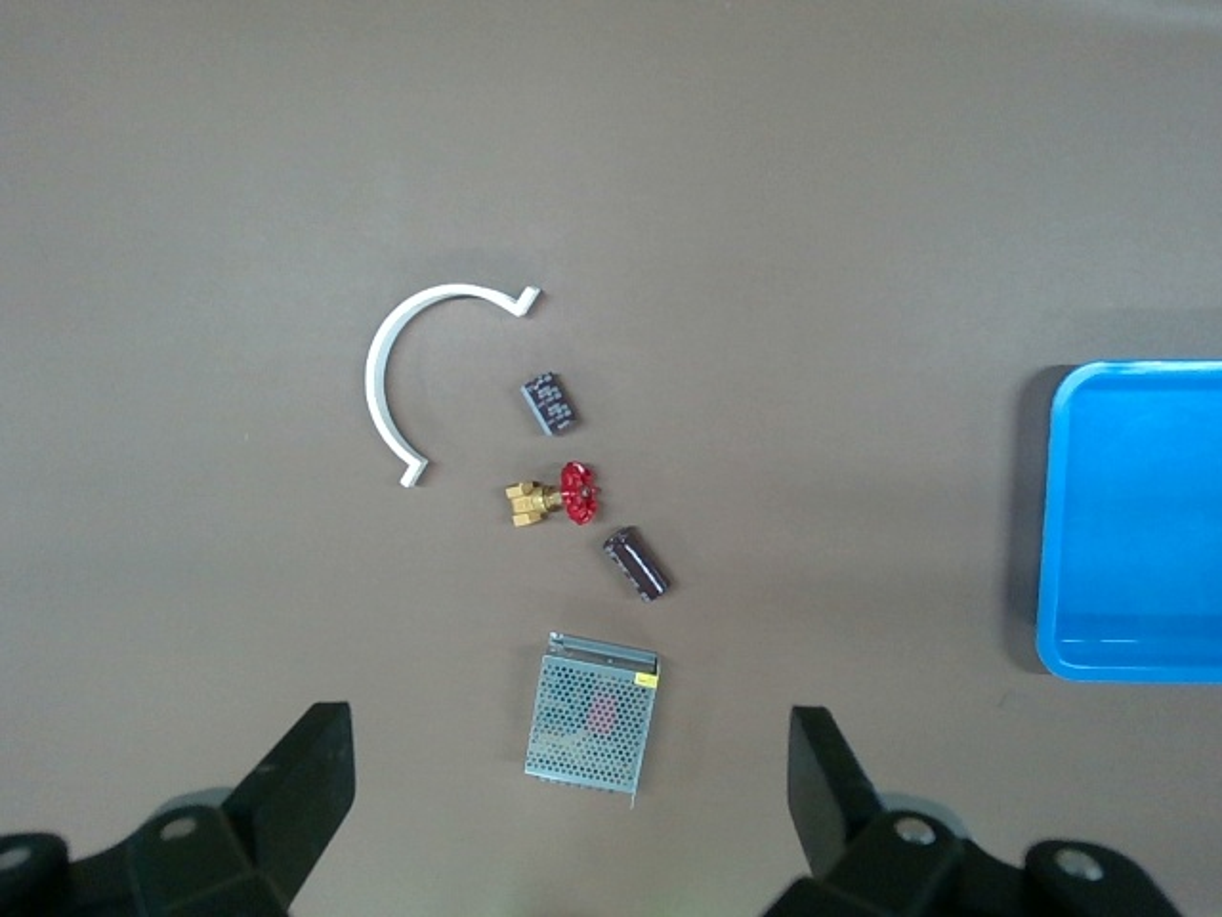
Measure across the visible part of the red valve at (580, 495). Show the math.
Real size ≈ 5.0 cm
Endpoints: (570, 462), (589, 520)
Size in pixels = sqrt((589 - 570)^2 + (520 - 462)^2) = 61 px
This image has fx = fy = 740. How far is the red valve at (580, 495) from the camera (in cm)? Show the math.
Depth = focal length * real size / size in pixels = 740 * 5.0 / 61 = 60.7 cm
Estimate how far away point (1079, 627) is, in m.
0.632
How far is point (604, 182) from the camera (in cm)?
61.0
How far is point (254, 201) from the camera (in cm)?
62.6
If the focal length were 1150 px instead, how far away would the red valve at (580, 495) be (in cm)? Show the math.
Depth = focal length * real size / size in pixels = 1150 * 5.0 / 61 = 94.3 cm
